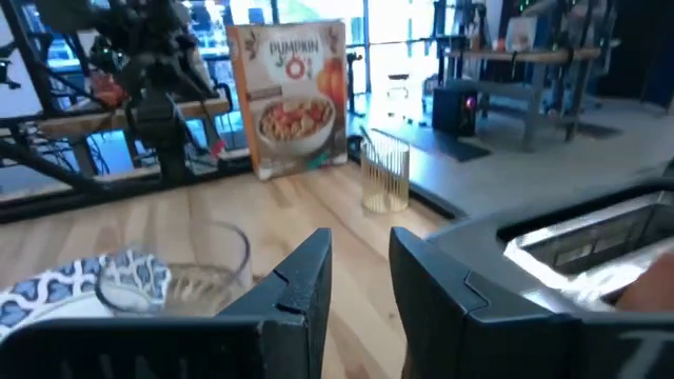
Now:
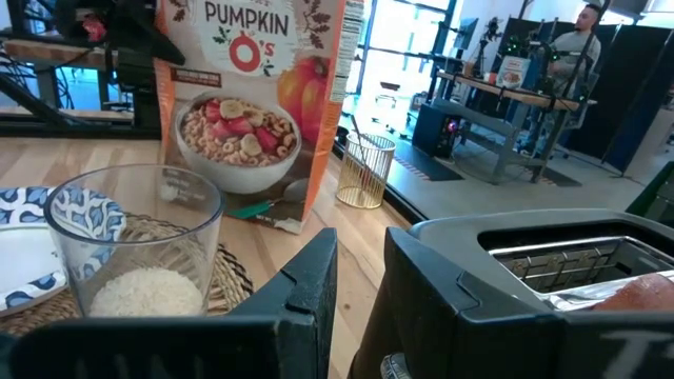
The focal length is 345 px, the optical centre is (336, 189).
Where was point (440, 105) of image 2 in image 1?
[453, 85]
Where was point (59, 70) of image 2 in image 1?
[90, 138]
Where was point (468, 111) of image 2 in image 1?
[483, 84]
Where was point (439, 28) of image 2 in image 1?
[435, 9]
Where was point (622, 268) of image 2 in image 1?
[665, 232]
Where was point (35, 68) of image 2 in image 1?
[69, 142]
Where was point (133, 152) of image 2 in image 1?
[166, 202]
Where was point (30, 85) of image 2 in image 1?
[68, 158]
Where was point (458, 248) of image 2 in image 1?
[477, 252]
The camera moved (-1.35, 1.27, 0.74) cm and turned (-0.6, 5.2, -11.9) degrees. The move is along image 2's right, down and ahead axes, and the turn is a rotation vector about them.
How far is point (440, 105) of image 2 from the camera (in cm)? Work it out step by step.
In image 1: (453, 85)
Lens distortion: small
Without the rotation = (453, 85) rotated by (0.6, -5.2, 11.9) degrees = (438, 107)
Shift in x = 438 - 440 = -2 px, too small to triangulate
Depth by eye ≈ 352.6 cm
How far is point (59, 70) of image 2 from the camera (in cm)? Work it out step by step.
In image 1: (90, 138)
Lens distortion: small
Without the rotation = (90, 138) rotated by (0.6, -5.2, 11.9) degrees = (57, 74)
Shift in y = 74 - 70 = 4 px, too small to triangulate
Depth by eye ≈ 142.5 cm
